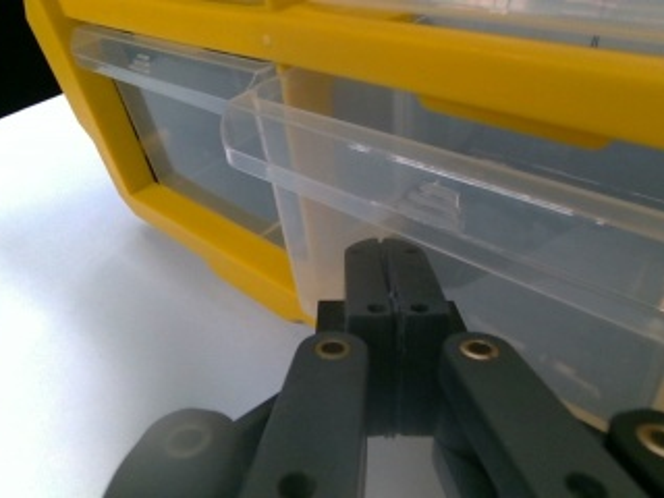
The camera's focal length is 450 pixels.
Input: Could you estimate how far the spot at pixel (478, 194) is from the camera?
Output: 73 millimeters
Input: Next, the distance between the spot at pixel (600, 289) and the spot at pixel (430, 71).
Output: 52 millimeters
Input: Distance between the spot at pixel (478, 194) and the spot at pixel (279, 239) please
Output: 124 millimeters
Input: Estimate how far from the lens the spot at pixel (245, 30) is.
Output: 117 millimeters
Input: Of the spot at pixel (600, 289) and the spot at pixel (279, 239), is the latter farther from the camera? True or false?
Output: true
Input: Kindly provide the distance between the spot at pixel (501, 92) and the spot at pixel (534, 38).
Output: 12 millimeters
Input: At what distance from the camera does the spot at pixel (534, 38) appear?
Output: 83 millimeters
